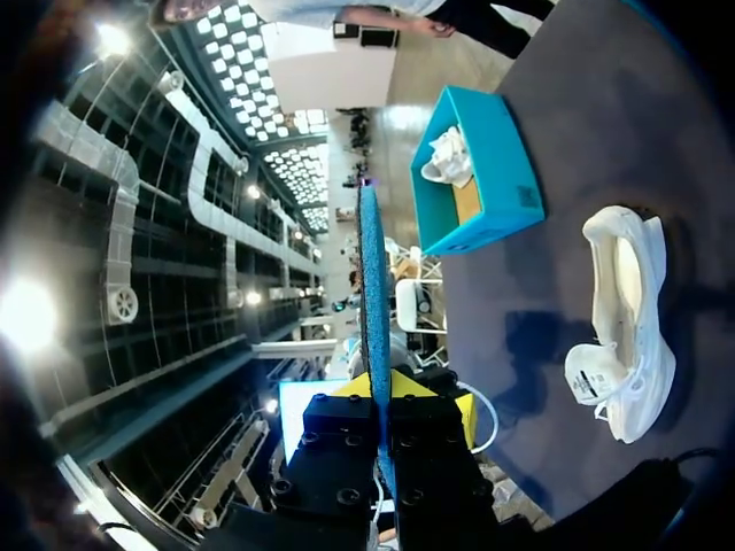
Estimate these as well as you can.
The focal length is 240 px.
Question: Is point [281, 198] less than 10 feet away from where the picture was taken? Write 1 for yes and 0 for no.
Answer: 0

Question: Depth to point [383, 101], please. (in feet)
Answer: 15.7

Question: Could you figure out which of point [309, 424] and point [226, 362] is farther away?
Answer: point [226, 362]

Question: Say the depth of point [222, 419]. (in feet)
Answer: 14.0

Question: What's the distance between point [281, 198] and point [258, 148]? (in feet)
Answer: 6.4

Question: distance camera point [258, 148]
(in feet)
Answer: 20.5

